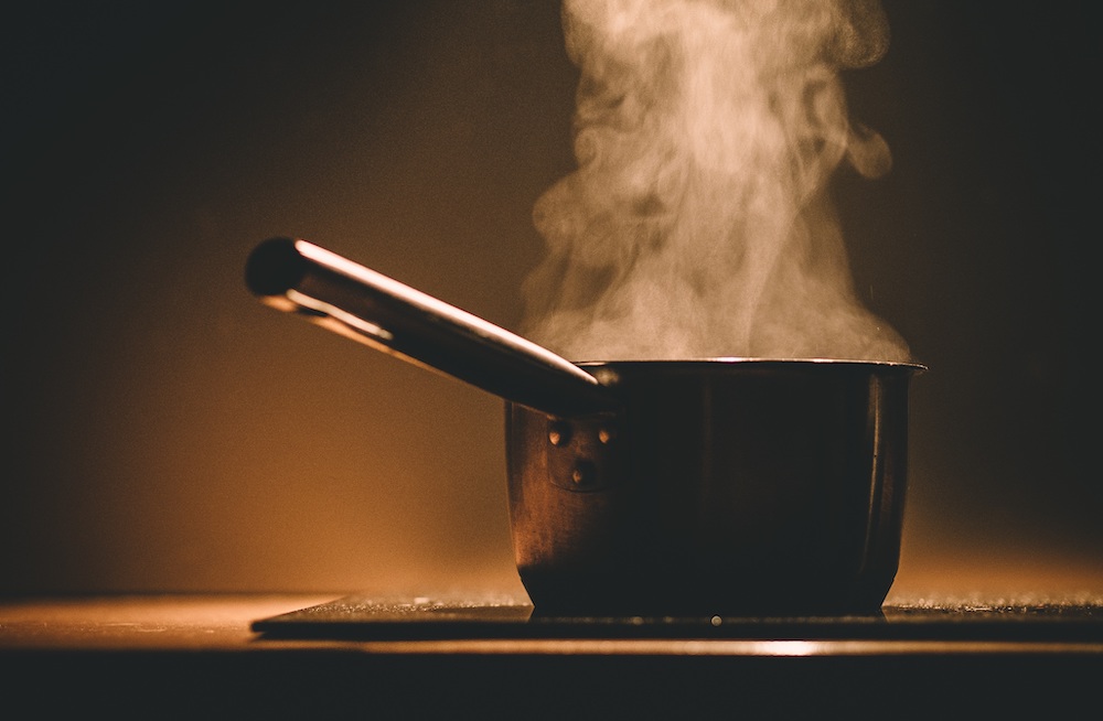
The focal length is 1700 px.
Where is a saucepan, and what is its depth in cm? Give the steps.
Pixel: (654, 459)
Opposite edges: (246, 277), (897, 552)
Span in pixels = sqrt((897 - 246)**2 + (552 - 277)**2) = 707 px
Actual span ~ 28.5 cm
Depth = focal length * actual span / span in pixels = 1700 * 28.5 / 707 = 68.5 cm
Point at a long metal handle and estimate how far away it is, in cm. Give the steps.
Pixel: (420, 327)
Opposite edges: (252, 258), (616, 407)
Span in pixels = sqrt((616 - 252)**2 + (407 - 258)**2) = 393 px
Actual span ~ 14.2 cm
Depth = focal length * actual span / span in pixels = 1700 * 14.2 / 393 = 61.4 cm
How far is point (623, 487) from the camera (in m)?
0.69
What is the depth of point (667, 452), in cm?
68.7
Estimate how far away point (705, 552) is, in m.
0.68
